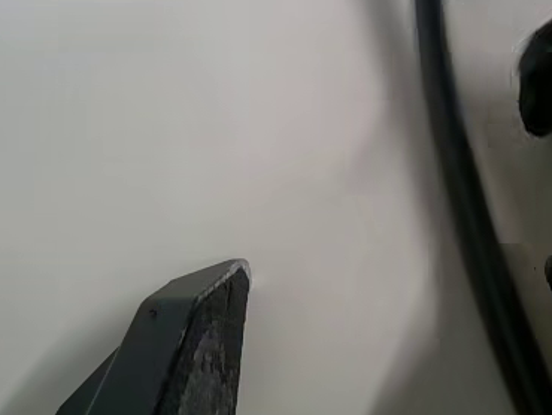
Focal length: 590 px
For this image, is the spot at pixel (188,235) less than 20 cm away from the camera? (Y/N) Y
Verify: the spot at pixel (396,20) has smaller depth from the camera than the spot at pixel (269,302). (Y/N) N
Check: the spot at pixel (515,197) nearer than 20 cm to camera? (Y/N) Y
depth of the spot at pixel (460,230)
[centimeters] 10.9 cm
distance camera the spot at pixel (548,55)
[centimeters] 9.6 cm
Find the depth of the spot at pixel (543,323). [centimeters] 10.1 cm
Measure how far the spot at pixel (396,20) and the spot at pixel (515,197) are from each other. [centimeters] 4.8 cm
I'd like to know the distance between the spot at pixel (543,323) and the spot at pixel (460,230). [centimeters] 2.2 cm
